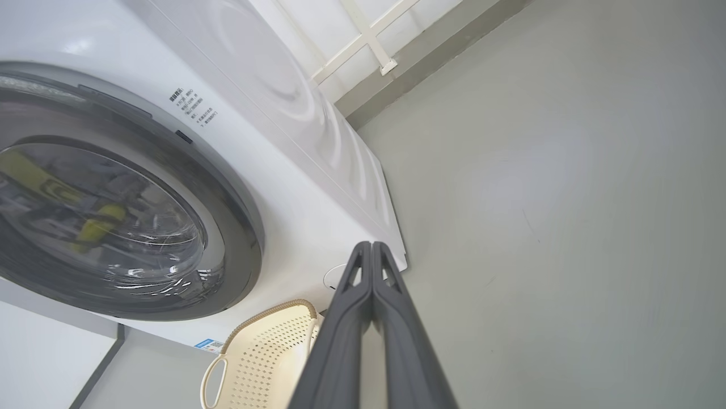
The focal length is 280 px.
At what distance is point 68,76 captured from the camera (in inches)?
10.85

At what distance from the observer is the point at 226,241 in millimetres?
404

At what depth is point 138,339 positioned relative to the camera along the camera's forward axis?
51.49 inches

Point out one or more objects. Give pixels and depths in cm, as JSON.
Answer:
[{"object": "door", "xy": [244, 238], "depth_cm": 39.9}, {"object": "basket", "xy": [261, 351], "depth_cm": 62.9}]

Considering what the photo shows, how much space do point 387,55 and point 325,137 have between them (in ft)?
2.343

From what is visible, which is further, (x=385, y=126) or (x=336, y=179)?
(x=385, y=126)

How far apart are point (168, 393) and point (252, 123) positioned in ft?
3.420

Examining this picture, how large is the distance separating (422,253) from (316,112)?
366 millimetres

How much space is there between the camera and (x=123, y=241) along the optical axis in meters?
0.463

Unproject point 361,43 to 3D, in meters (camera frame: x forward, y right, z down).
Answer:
(1.051, -0.008, -0.606)

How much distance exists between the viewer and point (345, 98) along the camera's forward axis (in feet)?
3.915

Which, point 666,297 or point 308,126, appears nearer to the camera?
point 666,297

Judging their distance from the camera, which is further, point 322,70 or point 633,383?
point 322,70

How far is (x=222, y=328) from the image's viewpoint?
636 millimetres

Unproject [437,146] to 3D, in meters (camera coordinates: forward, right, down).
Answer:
(0.766, 0.205, -0.156)

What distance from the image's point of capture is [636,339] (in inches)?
12.06

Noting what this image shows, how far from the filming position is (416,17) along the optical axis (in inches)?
43.12

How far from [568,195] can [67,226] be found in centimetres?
82.3
